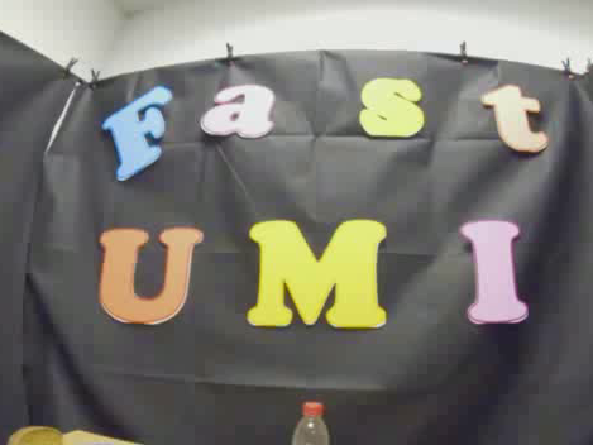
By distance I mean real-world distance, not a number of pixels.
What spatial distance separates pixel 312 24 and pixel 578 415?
172.7cm

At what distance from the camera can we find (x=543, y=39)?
1.234m

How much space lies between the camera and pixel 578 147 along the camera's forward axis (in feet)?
3.357

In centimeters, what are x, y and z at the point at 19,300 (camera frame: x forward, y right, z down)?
(101.6, -85.6, 21.6)

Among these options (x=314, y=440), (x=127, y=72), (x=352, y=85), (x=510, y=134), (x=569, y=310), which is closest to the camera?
(x=314, y=440)

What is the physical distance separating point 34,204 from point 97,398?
0.742 m

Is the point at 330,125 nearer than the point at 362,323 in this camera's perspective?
No

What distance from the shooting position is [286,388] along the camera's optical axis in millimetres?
953

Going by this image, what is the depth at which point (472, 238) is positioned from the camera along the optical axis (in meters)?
1.022

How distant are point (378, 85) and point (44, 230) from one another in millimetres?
1164

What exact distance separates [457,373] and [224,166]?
0.929 m

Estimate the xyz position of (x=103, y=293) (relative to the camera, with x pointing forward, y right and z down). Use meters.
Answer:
(1.086, -0.572, 0.213)

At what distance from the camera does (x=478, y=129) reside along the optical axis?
112.2 cm

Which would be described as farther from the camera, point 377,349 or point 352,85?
point 352,85

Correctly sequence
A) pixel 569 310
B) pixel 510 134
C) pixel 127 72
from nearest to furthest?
pixel 569 310 < pixel 510 134 < pixel 127 72

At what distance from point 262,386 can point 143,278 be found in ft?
1.585

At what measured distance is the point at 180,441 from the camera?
0.906m

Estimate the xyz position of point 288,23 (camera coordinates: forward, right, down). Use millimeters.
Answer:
(1425, -47, -917)

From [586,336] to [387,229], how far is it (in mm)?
646

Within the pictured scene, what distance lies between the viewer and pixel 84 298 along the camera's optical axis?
1.073 m

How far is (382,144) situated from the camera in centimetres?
115.1

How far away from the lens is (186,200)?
117.5 centimetres

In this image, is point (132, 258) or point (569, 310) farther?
point (132, 258)
